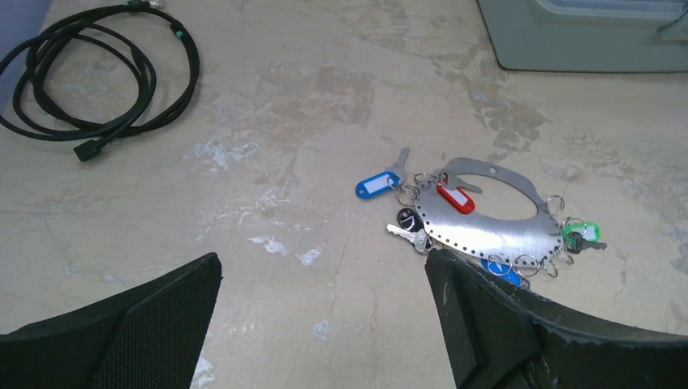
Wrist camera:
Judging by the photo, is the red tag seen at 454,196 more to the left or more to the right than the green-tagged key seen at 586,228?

Left.

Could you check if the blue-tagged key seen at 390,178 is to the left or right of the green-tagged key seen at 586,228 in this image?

Left.

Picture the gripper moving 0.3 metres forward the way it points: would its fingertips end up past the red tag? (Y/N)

Y.

